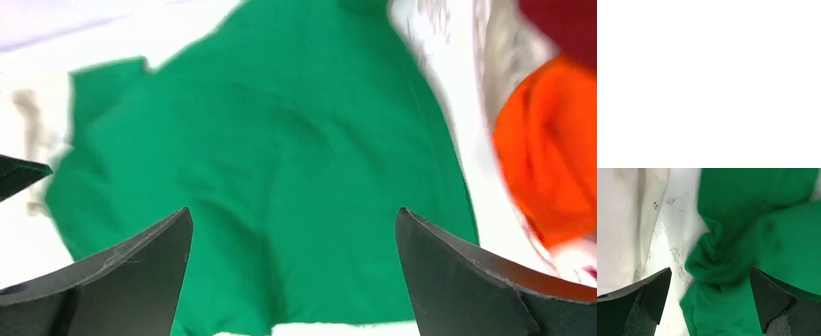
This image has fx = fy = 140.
1. From fingertips to the cream shirt at (625, 220), what's the distance? Use cm. Leave out the unit.
12.2
